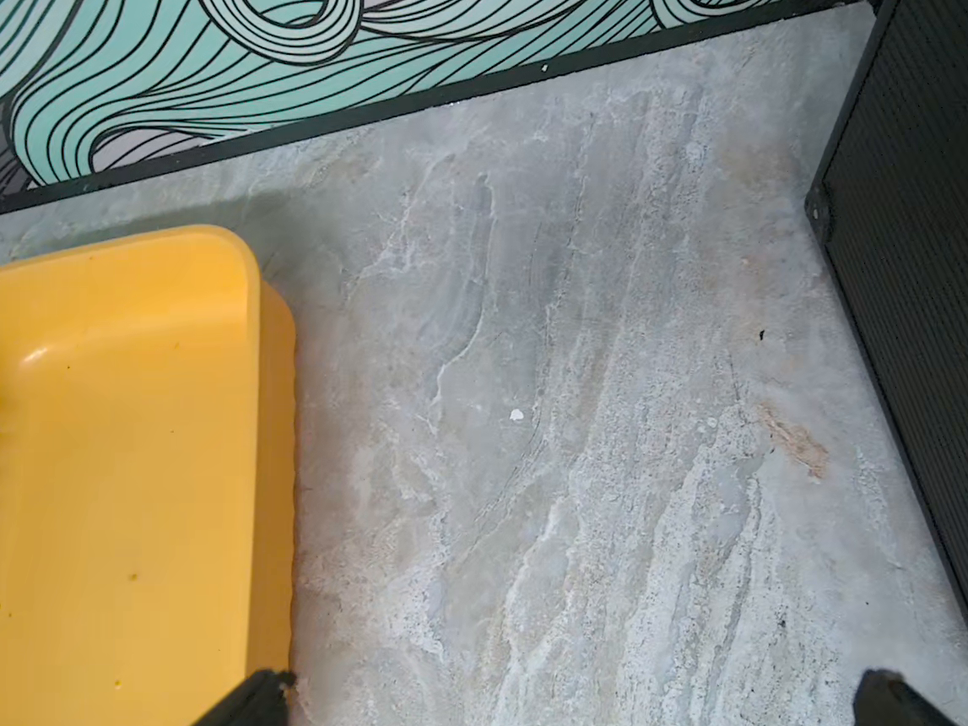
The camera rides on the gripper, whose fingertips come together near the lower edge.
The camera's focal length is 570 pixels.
The lateral shift required before the jaws line up with the yellow storage box seen at <54, 583> is 32.5 cm left.
Only counting the approach direction, the yellow storage box seen at <54, 583> is forward of the fingertip plane by 20.5 cm.
